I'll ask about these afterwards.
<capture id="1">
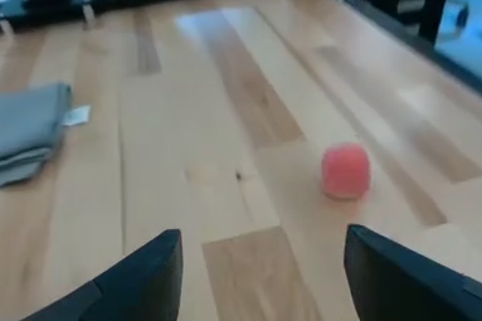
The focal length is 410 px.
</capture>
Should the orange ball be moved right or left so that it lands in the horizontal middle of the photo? Left.
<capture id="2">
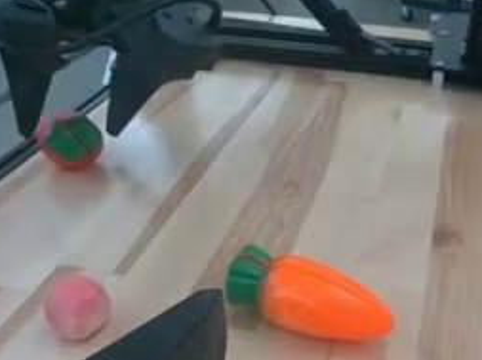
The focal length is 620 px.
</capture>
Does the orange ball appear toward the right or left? Left.
